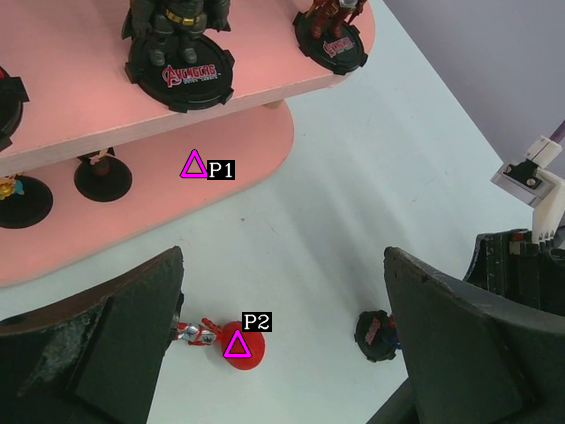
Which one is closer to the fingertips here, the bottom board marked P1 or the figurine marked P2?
The figurine — that one's closer.

